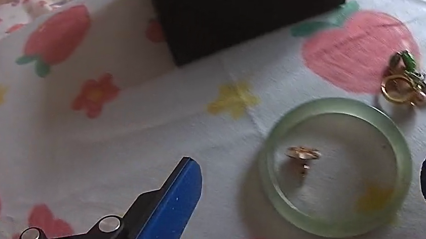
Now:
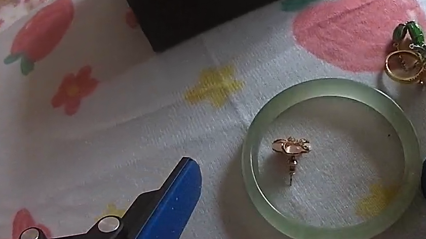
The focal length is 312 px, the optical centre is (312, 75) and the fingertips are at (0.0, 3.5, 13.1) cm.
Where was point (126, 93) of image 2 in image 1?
[149, 101]
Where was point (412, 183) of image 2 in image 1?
[405, 187]
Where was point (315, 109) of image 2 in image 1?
[322, 123]
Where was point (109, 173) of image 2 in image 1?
[131, 174]
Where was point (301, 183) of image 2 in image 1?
[310, 185]
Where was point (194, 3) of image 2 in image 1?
[216, 25]
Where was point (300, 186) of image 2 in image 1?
[310, 187]
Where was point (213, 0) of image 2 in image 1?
[232, 23]
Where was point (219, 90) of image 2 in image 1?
[238, 104]
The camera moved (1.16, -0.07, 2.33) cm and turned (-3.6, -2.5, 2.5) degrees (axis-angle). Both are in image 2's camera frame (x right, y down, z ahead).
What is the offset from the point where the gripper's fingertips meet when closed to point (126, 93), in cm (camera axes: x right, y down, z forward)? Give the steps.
Match in image 1: (149, 101)
Lens distortion: too large to triangulate
Estimated depth ≈ 14.4 cm
Right of the camera ≈ -9.8 cm
Down from the camera ≈ 0.9 cm
Offset = (right, down, depth) - fingertips = (-9.8, 0.9, 14.4) - (0.0, 3.5, 13.1) = (-9.8, -2.6, 1.3) cm
Between the fingers? no
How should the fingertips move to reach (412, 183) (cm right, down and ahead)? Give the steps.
Match in image 1: (405, 187)
Lens distortion: large, but it mostly cancels out here
Without the rotation = (405, 187) rotated by (3.6, 2.5, -2.5) degrees = (422, 162)
Shift in y = 162 - 183 = -21 px
Pixels from centre = 162 - 75 = 87 px
Depth = (focal length * move down - pixels from centre * move ahead) / shift = (312 * (-0.07) - 87 * 2.33) / (-21) = (-21.84 - 202.71) / (-21) = -224.55 / (-21) = 10.7 cm
Right of the camera ≈ 3.7 cm
Down from the camera ≈ 4.0 cm
Offset = (right, down, depth) - fingertips = (3.7, 4.0, 10.7) - (0.0, 3.5, 13.1) = (3.7, 0.5, -2.4) cm
Between the fingers? maybe
